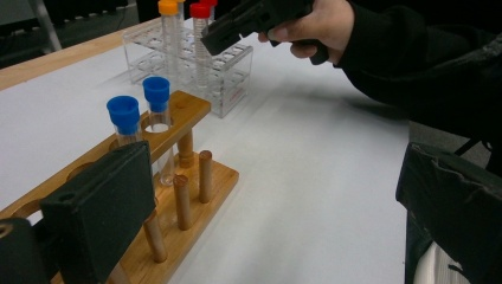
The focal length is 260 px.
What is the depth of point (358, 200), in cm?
26.5
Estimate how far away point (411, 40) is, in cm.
28.8
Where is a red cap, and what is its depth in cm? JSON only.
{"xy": [201, 13], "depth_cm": 27.4}
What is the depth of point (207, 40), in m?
0.278
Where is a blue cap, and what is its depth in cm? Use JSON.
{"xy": [122, 108], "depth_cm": 14.4}
